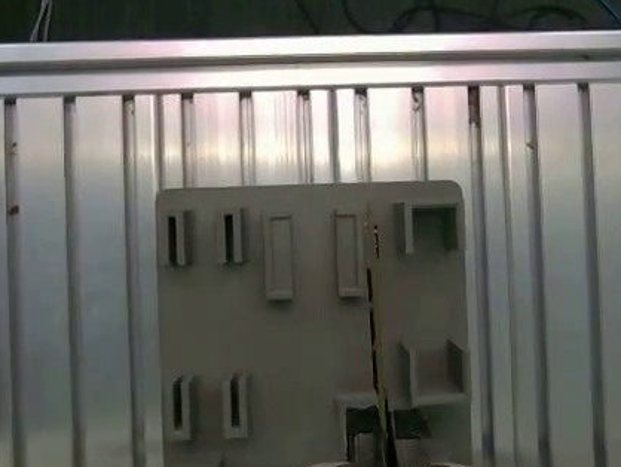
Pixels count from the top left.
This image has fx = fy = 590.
how far between the surface at (179, 156) and the ribbed aluminium worktop near (617, 290)
Use centimetres. Round it. Use a full sentence. Answer: The surface at (179, 156) and the ribbed aluminium worktop near (617, 290) are 32 cm apart.
How far away from the viewer does the ribbed aluminium worktop near (617, 290) sit in centimetres? Round it. Use a full sentence. Answer: The z-distance from the camera to the ribbed aluminium worktop near (617, 290) is 40 cm.
What is the depth value of the surface at (17, 92) in centimetres? Round it. Use a full sentence. Answer: The surface at (17, 92) is at a depth of 41 cm.
is the flat grey plastic tray near (305, 335) closer than 80 cm to the camera
(yes/no) Answer: Yes.
Looking at this photo, what's the depth of the surface at (456, 128) in centimetres? Round it. Use a full sentence. Answer: The camera is separated from the surface at (456, 128) by 40 cm.
